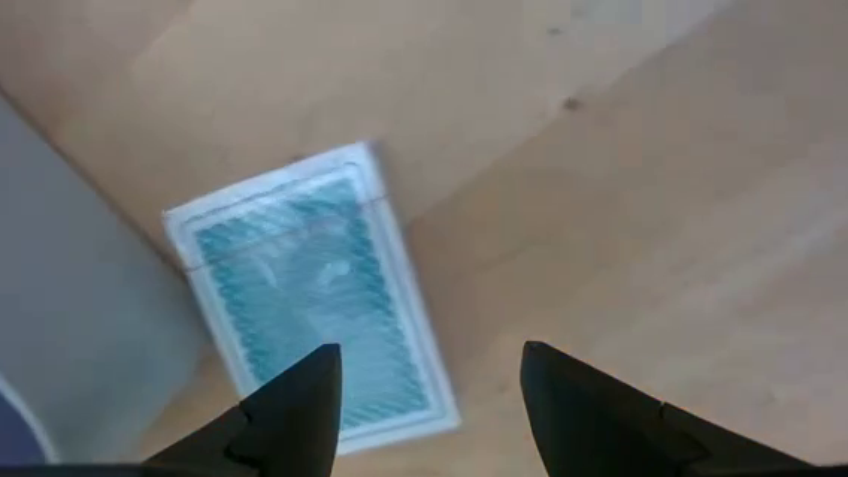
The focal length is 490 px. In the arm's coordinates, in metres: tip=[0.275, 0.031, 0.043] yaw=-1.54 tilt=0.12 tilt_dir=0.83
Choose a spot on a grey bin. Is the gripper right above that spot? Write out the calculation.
Grey bin: at (6, 284)
Going straight down, the gripper lands at: (428, 290)
Error right in the picture ≈ -0.096 m
Error up in the picture ≈ 0.017 m
Picture right, in the arm's axes = (cos(yaw), sin(yaw)) = (cos(-1.54), sin(-1.54)) = (0.031, -1.000)
Picture up, in the arm's axes = (-sin(yaw), cos(yaw)) = (1.000, 0.031)
Move = error right * picture right + error up * picture up = -0.096 * (0.031, -1.000) + 0.017 * (1.000, 0.031) = (0.014, 0.097) m
New position = tip + move = (0.275, 0.031) + (0.014, 0.097) = (0.289, 0.128) m
Distance to move = sqrt(0.014^2 + 0.097^2) = 0.098 m
Lined up (within 0.02 m)? 0.098 >= 0.02, so no
